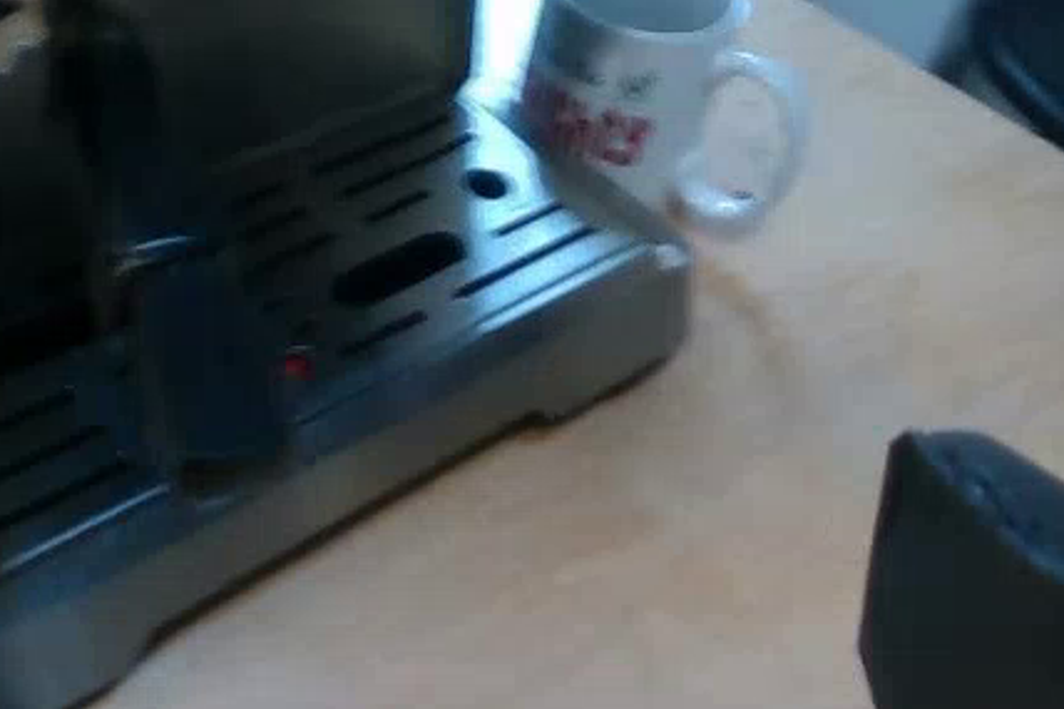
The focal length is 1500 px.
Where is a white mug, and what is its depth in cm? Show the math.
Location: (630, 48)
Edge pixels: (539, 26), (807, 133)
Apparent size = √((807 - 539)² + (133 - 26)²) = 289 px
True size ≈ 11.4 cm
Distance = focal length × true size / apparent size = 1500 × 11.4 / 289 = 59.2 cm
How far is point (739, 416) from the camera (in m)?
0.547
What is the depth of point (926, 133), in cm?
70.8
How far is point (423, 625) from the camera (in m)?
0.460
